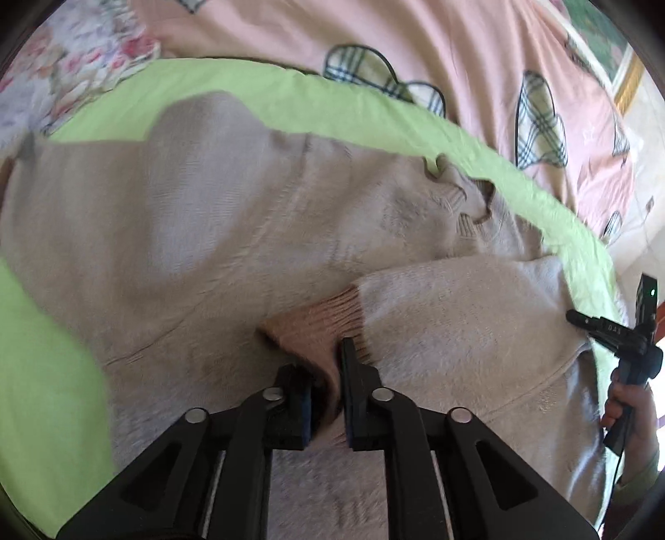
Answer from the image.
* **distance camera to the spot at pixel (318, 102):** 233 millimetres.
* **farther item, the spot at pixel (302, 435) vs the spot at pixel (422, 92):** The spot at pixel (422, 92).
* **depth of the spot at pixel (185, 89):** 180 millimetres.
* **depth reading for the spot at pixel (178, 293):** 104 millimetres.
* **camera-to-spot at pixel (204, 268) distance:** 114 millimetres.
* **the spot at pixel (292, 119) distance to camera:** 203 millimetres.
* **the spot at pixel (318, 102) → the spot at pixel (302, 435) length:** 293 millimetres.
